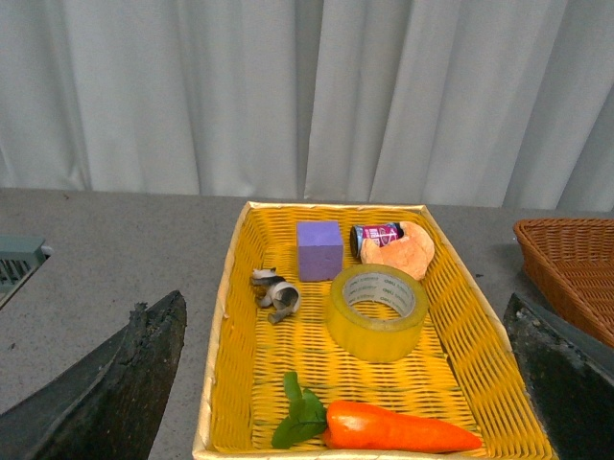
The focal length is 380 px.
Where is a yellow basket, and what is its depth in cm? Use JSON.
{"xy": [461, 379], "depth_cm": 39.8}
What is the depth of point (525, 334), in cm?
9.0
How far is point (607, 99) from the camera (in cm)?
64.7
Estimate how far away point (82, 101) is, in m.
0.630
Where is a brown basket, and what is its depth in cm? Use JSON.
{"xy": [568, 253], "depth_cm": 58.6}
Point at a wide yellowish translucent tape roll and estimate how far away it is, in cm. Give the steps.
Pixel: (376, 340)
Edge pixels: (329, 298), (422, 326)
Apparent size = sqrt((422 - 329)^2 + (326 - 298)^2) = 97 px
Actual size ≈ 10.3 cm
Depth = focal length * actual size / apparent size = 380 * 10.3 / 97 = 40.4 cm
